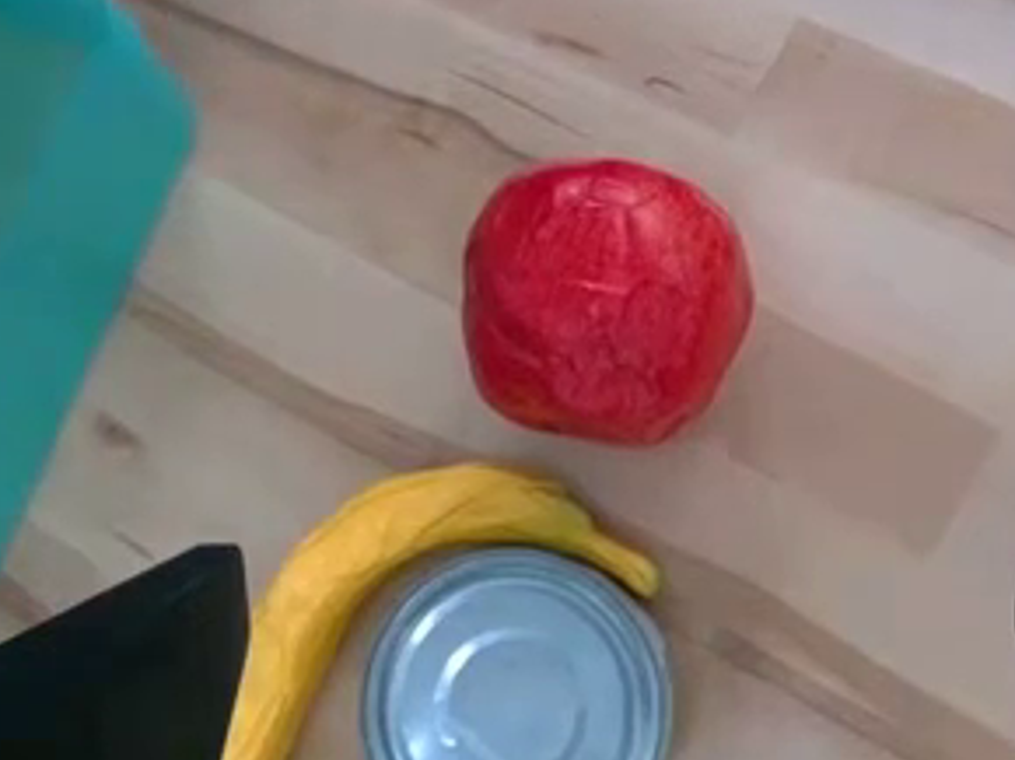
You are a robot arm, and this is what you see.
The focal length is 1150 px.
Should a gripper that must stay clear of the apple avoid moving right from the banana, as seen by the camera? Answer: yes
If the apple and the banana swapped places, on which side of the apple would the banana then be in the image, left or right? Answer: right
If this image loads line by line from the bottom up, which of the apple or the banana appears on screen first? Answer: the banana
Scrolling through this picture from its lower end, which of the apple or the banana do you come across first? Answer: the banana
